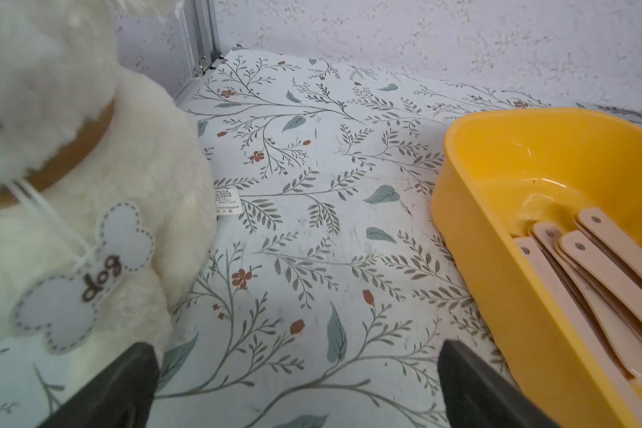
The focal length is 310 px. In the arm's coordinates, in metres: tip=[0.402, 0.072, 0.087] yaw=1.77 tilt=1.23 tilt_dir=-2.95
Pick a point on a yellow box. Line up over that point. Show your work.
Yellow box: at (533, 166)
Spot straight below the gripper: (303, 411)
Error right in the picture ≈ 0.193 m
Error up in the picture ≈ 0.157 m
Picture right, in the arm's axes = (cos(yaw), sin(yaw)) = (cos(1.77), sin(1.77)) = (-0.198, 0.980)
Picture up, in the arm's axes = (-sin(yaw), cos(yaw)) = (-0.980, -0.198)
Move = error right × picture right + error up × picture up = 0.193 × (-0.198, 0.980) + 0.157 × (-0.980, -0.198) = (-0.192, 0.158) m
New position = tip + move = (0.402, 0.072) + (-0.192, 0.158) = (0.210, 0.230) m
Length of the move = √((-0.192)² + 0.158²) = 0.249 m
Lined up before moving (within 0.02 m)? 0.249 ≥ 0.02, so no
